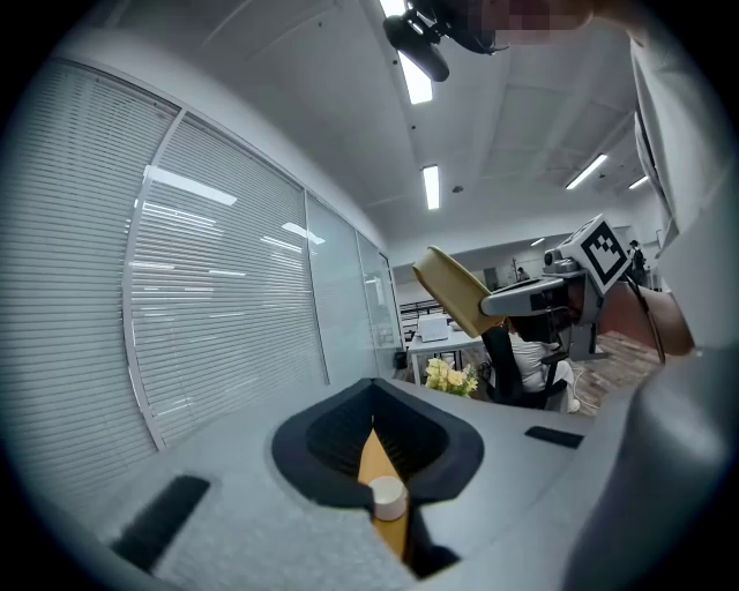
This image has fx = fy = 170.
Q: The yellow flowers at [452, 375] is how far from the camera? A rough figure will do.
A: about 0.4 m
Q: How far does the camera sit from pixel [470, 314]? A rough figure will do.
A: about 0.2 m
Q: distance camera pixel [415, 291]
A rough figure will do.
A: about 5.5 m
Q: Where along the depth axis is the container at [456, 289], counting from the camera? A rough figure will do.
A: about 0.2 m
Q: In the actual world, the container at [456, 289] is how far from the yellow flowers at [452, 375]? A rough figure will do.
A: about 0.3 m
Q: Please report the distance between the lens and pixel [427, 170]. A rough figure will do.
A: about 1.9 m
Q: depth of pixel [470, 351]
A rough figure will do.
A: about 3.0 m
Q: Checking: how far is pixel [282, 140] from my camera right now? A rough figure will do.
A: about 1.1 m
